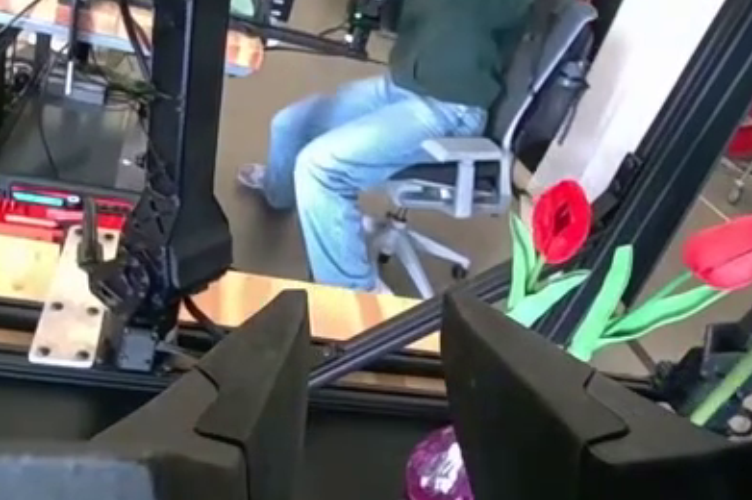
**Question:** Alignment to the purple vase, two components please: lateral and vertical. Report lengths in centimeters.
**Answer:** right 7.8 and down 31.1

**Question:** Can you tell me the distance from the gripper's fingers to the red tulip at pixel (747, 247)? Report lengths in centimeters. Leave out the unit.
**Answer:** 27.6

**Question:** How much further along its pointing direction must the tool tip go to reach the level of the purple vase? Report lengths in centimeters. Leave out the unit.
**Answer:** 28.8

